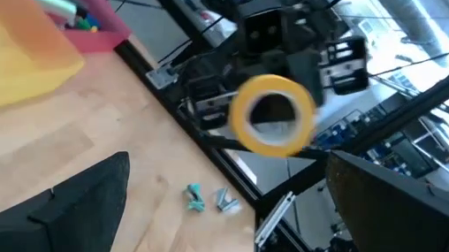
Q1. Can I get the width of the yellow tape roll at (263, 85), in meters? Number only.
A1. 0.060

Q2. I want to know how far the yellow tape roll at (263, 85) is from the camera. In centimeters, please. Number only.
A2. 20.5

